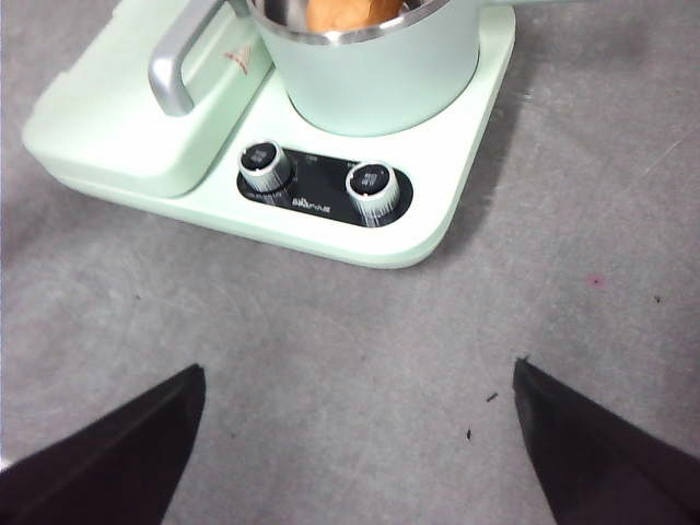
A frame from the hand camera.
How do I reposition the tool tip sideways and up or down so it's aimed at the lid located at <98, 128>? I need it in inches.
Left by 7.8 inches / up by 1.2 inches.
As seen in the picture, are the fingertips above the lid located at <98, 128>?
No.
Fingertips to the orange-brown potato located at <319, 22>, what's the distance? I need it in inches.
About 10.5 inches.
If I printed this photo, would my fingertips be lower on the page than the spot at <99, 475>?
No.
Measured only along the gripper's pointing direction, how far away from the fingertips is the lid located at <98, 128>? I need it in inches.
About 11.2 inches.
